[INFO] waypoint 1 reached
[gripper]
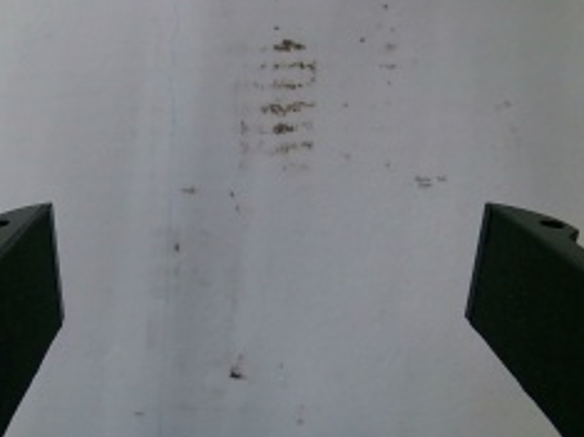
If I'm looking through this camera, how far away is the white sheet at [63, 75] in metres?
Roughly 0.288 metres
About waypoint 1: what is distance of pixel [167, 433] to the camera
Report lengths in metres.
Roughly 0.292 metres
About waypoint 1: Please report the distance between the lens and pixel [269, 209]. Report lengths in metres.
Roughly 0.296 metres
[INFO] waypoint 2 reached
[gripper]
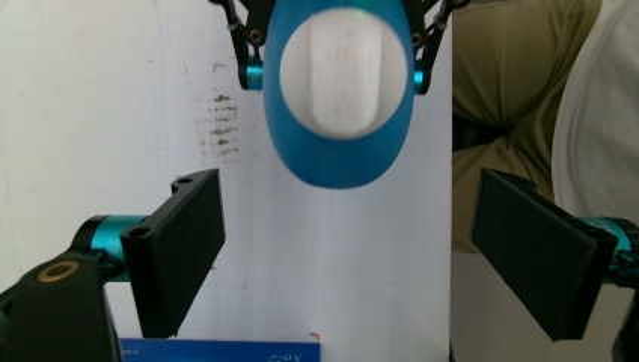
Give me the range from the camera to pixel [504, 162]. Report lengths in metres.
Roughly 0.481 metres
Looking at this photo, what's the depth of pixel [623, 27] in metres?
Roughly 0.355 metres
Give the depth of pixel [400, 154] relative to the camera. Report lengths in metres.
Roughly 0.342 metres
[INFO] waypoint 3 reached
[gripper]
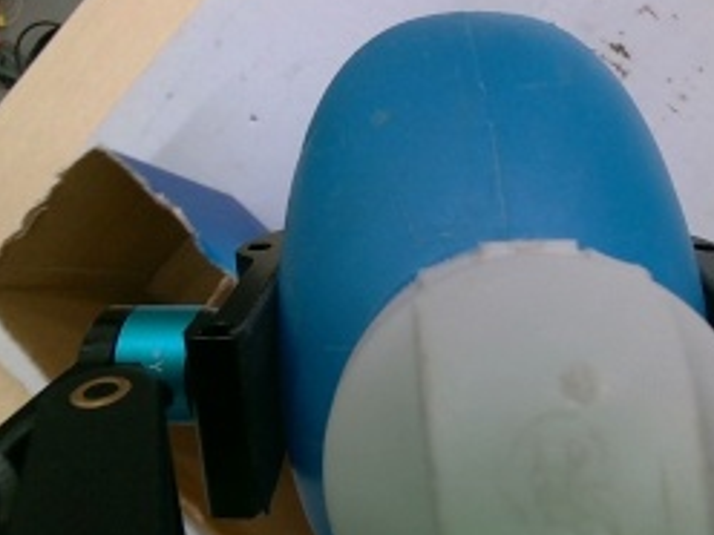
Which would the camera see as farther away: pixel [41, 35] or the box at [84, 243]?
Pixel [41, 35]
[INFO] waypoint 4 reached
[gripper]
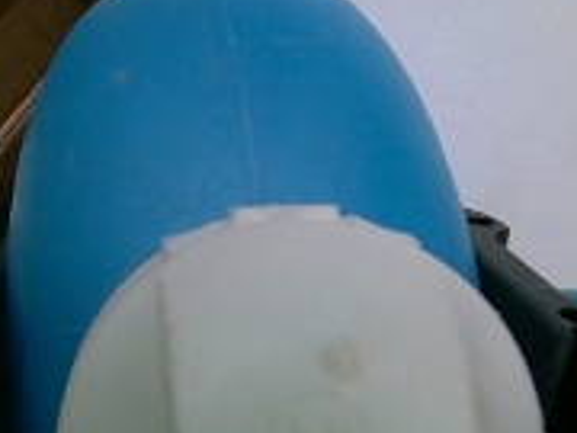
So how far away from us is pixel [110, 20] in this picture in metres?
Roughly 0.100 metres
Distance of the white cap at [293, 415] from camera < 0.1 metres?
Yes
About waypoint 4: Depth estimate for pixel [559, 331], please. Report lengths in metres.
Roughly 0.086 metres
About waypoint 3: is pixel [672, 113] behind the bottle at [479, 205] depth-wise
Yes
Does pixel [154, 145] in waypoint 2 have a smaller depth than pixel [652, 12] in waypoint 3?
Yes
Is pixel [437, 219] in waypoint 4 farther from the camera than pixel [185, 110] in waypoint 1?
No
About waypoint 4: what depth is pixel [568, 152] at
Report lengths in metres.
Roughly 0.392 metres
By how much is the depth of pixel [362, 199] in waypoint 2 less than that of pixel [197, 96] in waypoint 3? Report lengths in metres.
0.138 metres
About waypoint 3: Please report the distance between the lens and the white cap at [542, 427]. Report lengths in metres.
Roughly 0.055 metres
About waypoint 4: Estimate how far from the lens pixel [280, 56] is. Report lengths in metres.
Roughly 0.093 metres
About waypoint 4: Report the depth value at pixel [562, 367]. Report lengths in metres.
Roughly 0.086 metres
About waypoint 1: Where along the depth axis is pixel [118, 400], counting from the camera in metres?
Roughly 0.290 metres
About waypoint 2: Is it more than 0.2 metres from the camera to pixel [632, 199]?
Yes
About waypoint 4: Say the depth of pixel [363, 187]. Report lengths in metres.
Roughly 0.086 metres
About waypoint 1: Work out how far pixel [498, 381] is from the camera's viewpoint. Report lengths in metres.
Roughly 0.305 metres
